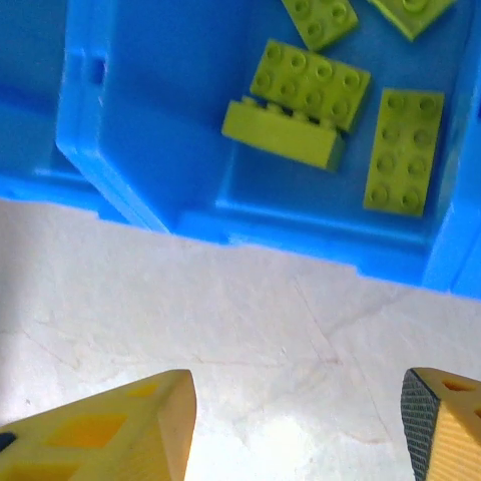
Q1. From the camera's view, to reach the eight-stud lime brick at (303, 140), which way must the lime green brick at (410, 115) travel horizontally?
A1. left

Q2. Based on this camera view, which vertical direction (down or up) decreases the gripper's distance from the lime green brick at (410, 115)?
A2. up

